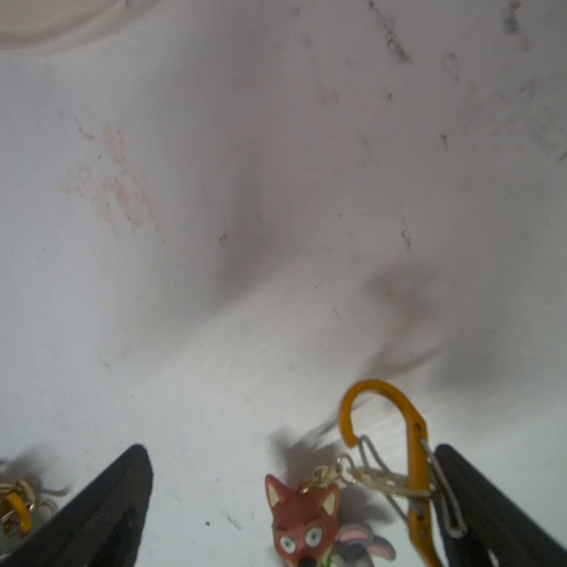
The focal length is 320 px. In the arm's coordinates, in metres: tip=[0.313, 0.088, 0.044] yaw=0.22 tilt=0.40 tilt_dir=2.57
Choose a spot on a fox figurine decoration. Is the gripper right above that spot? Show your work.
Fox figurine decoration: pixel (304, 509)
Spot straight below the gripper: (314, 403)
Gap right in the picture ≈ 0.001 m
Gap up in the picture ≈ -0.029 m
Picture right, in the arm's axes = (cos(yaw), sin(yaw)) = (cos(0.22), sin(0.22)) = (0.976, 0.218)
Picture up, in the arm's axes = (-sin(yaw), cos(yaw)) = (-0.218, 0.976)
Move = gap right × picture right + gap up × picture up = 0.001 × (0.976, 0.218) + (-0.029) × (-0.218, 0.976) = (0.007, -0.028) m
Target = tip + move = (0.313, 0.088) + (0.007, -0.028) = (0.320, 0.060) m
Length of the move = √(0.007² + (-0.028)²) = 0.029 m
Lined up (within 0.02 m)? 0.029 ≥ 0.02, so no
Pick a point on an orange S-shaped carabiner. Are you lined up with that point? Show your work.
Orange S-shaped carabiner: pixel (418, 467)
Spot straight below the gripper: (314, 403)
Gap right in the picture ≈ 0.039 m
Gap up in the picture ≈ -0.010 m
Picture right, in the arm's axes = (cos(yaw), sin(yaw)) = (cos(0.22), sin(0.22)) = (0.976, 0.218)
Picture up, in the arm's axes = (-sin(yaw), cos(yaw)) = (-0.218, 0.976)
Move = gap right × picture right + gap up × picture up = 0.039 × (0.976, 0.218) + (-0.010) × (-0.218, 0.976) = (0.040, -0.001) m
Target = tip + move = (0.313, 0.088) + (0.040, -0.001) = (0.353, 0.087) m
Length of the move = √(0.040² + (-0.001)²) = 0.040 m
Lined up (within 0.02 m)? 0.040 ≥ 0.02, so no
